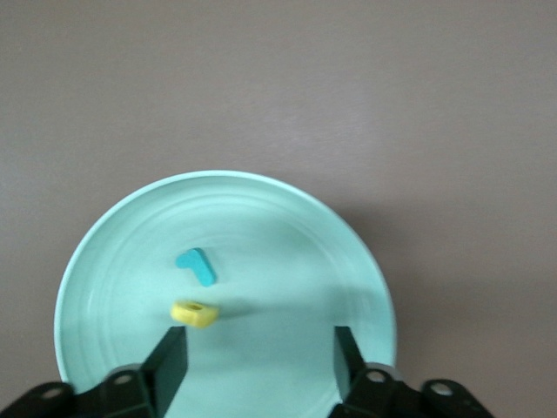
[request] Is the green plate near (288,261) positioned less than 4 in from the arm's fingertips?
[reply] yep
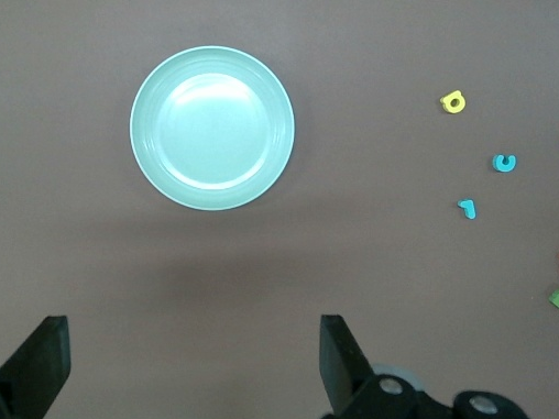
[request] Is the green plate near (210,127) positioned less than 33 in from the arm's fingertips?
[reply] yep
